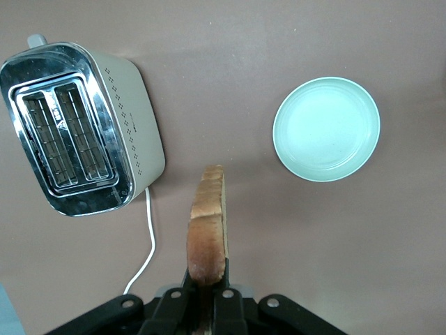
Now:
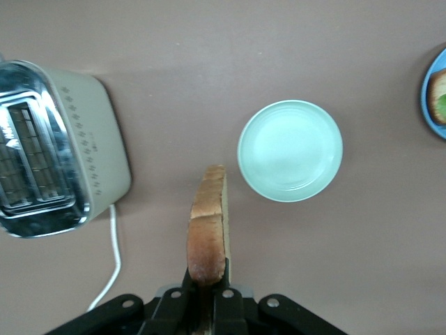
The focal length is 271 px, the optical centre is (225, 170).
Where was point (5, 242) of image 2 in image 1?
[46, 224]
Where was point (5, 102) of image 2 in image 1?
[54, 84]
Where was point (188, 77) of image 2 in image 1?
[221, 57]
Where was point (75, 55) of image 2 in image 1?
[109, 39]
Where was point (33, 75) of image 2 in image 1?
[79, 55]
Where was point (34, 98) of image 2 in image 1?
[80, 79]
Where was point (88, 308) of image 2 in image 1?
[123, 289]
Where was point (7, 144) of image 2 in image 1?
[55, 126]
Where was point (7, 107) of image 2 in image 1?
[54, 89]
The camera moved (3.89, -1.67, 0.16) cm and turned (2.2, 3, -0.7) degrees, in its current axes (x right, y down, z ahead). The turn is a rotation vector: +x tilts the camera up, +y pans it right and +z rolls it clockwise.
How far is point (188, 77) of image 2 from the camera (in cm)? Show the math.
Match in image 1: (221, 57)
Lens distortion: small
Without the rotation = (221, 57) rotated by (-2.2, -3, 0.7) degrees = (208, 69)
Disparity in x = 208 - 188 = 20 px
Pixels from centre = 208 - 225 = -17 px
Depth = (focal length * move right - pixels from centre * move ahead) / disparity = (271 * 3.89 - (-17) * 0.16) / 20 = (1054.19 - (-2.72)) / 20 = 1056.91 / 20 = 52.8 cm
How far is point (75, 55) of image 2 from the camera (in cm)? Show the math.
Match in image 1: (109, 39)
Lens distortion: small
Without the rotation = (109, 39) rotated by (-2.2, -3, 0.7) degrees = (96, 47)
Disparity in x = 96 - 75 = 21 px
Pixels from centre = 96 - 225 = -129 px
Depth = (focal length * move right - pixels from centre * move ahead) / disparity = (271 * 3.89 - (-129) * 0.16) / 21 = (1054.19 - (-20.64)) / 21 = 1074.83 / 21 = 51.2 cm
